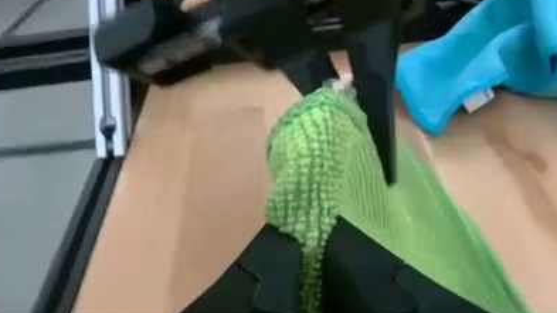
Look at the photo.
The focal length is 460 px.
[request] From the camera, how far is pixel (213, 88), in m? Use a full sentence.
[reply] Pixel (213, 88) appears at a camera distance of 0.350 m.
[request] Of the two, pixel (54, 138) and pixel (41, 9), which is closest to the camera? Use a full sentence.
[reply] From the camera's viewpoint, the closer of pixel (54, 138) and pixel (41, 9) is pixel (54, 138).
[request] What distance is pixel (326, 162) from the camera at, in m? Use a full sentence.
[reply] The z-distance from the camera to pixel (326, 162) is 0.102 m.
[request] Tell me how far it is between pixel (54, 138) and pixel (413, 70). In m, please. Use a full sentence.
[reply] The distance from pixel (54, 138) to pixel (413, 70) is 1.814 m.
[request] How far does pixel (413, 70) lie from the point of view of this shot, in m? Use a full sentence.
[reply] The range from the camera to pixel (413, 70) is 0.301 m.
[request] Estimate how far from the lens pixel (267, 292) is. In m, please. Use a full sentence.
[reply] Pixel (267, 292) appears at a camera distance of 0.065 m.
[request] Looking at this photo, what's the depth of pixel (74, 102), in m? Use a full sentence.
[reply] The depth at pixel (74, 102) is 2.030 m.
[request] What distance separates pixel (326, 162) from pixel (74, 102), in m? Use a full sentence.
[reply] The 3D distance between pixel (326, 162) and pixel (74, 102) comes to 2.158 m.
